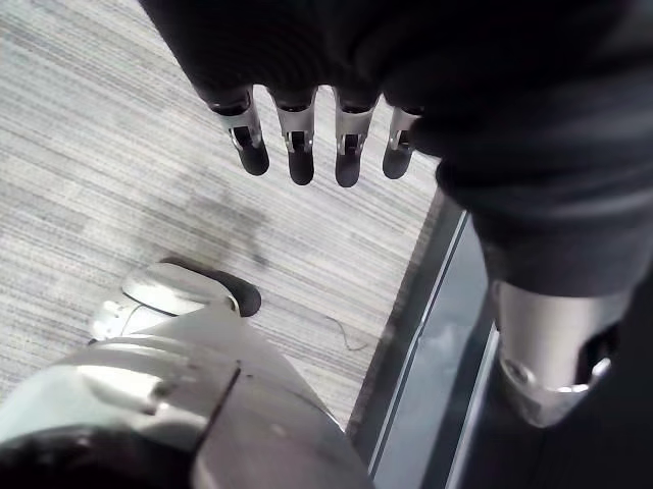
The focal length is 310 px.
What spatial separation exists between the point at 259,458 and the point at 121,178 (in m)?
0.599

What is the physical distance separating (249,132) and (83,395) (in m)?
0.121

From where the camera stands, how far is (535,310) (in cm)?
7.6

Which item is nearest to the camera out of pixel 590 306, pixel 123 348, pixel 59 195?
pixel 590 306

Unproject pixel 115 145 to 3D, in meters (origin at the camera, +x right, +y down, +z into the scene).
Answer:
(-0.383, -0.188, 0.541)

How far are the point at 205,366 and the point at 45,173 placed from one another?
59.6 centimetres

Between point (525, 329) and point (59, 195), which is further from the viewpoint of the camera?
point (59, 195)

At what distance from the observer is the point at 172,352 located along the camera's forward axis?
13.9 centimetres

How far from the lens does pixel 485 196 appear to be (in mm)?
66

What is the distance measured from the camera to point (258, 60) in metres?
0.082

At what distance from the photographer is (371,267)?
669 millimetres

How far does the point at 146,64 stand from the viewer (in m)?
0.559

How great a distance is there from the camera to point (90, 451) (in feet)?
0.276

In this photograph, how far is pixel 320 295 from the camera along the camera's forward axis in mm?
631

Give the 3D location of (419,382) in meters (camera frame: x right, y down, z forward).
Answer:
(0.146, 0.225, 0.538)

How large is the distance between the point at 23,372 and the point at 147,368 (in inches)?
22.69

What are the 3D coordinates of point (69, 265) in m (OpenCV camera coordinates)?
(-0.438, 0.020, 0.512)

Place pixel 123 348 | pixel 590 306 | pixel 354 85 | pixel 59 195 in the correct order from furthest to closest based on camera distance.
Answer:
1. pixel 59 195
2. pixel 123 348
3. pixel 354 85
4. pixel 590 306

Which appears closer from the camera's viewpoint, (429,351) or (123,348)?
(123,348)

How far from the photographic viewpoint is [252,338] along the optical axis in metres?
0.235

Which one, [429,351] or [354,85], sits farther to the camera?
[429,351]

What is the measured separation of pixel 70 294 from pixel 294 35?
2.038 feet

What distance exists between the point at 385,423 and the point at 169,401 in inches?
19.42
